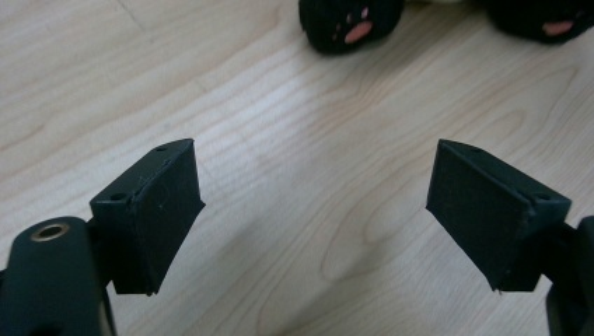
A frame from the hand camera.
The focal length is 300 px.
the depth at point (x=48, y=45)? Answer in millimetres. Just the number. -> 158
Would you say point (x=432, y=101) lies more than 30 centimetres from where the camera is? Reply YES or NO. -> NO
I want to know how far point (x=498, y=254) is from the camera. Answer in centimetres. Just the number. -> 7.4
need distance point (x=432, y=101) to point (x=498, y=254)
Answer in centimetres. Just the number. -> 9.2
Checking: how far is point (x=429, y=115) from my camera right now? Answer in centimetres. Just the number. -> 14.4
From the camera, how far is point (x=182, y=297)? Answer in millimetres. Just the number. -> 108
